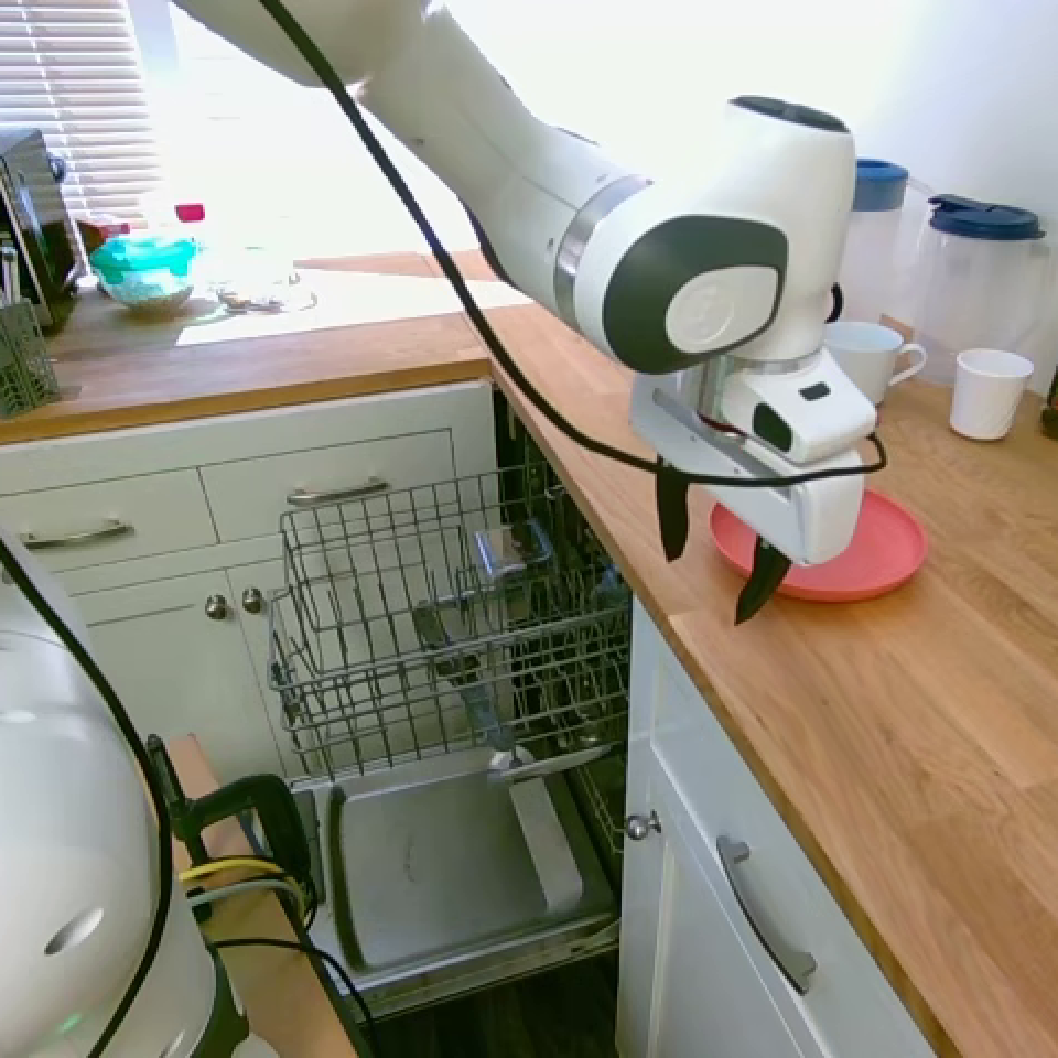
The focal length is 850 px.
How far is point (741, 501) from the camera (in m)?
0.582
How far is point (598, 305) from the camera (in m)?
0.434
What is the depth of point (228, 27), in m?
0.288
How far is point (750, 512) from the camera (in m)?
0.579
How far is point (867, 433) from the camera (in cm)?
51.8
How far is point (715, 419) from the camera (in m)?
0.558
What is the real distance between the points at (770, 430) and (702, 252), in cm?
13.5
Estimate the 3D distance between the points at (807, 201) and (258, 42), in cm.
27.7
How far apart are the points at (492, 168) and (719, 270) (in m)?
0.141
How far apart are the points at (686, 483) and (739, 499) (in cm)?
7.7
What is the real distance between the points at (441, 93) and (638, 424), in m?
0.295
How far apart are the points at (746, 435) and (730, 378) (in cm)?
5.0
